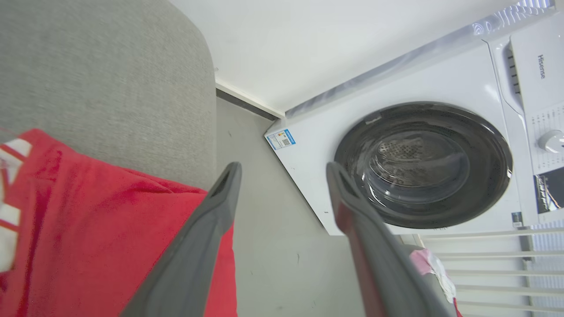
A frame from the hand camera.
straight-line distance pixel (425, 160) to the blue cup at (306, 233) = No blue cup in view
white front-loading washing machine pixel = (423, 167)
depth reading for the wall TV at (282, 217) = Not in frame
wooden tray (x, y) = Wooden tray not found
